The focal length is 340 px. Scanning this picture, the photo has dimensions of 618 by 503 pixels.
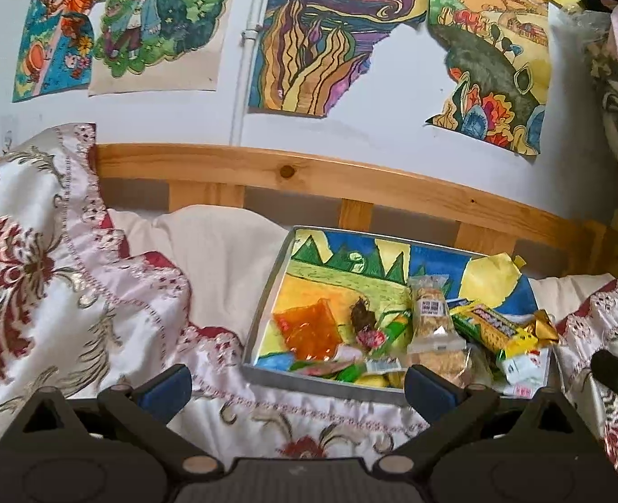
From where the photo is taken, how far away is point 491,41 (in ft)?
1.43

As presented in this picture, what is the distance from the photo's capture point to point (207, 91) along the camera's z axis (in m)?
0.48

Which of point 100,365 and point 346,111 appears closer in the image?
point 100,365

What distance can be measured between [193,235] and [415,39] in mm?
464

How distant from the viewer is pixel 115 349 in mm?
242

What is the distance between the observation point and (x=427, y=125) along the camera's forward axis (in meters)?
0.50

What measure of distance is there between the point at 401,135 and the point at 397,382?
1.265 feet

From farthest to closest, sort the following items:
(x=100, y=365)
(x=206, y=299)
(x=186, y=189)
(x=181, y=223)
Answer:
1. (x=186, y=189)
2. (x=181, y=223)
3. (x=206, y=299)
4. (x=100, y=365)

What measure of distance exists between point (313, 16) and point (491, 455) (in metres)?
0.57

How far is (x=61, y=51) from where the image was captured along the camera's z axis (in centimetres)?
43.4

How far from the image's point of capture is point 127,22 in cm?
42.8

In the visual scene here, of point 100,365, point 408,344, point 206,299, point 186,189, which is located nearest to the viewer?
point 100,365

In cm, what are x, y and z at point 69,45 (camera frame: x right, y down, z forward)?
(-45.5, -42.0, 43.1)

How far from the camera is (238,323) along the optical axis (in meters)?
0.37

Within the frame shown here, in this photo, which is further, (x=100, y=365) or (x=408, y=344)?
(x=408, y=344)

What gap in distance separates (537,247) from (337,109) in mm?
417

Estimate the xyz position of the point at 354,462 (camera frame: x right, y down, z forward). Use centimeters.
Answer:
(0.9, 4.1, 5.6)

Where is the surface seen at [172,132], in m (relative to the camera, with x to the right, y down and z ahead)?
(-0.225, -0.204, 0.505)

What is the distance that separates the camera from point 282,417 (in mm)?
267

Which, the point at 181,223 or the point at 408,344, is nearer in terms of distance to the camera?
the point at 408,344

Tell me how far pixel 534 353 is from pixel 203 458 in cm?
37.0

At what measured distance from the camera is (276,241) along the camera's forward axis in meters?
0.47

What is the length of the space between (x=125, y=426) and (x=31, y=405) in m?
0.03
